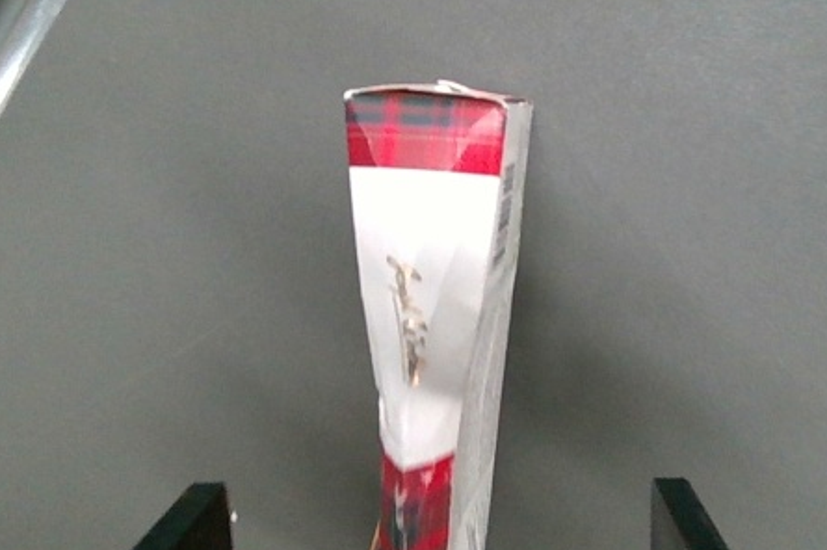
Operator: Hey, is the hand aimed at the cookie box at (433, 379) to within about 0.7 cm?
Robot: no
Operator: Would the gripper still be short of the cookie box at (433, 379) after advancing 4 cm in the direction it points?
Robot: no
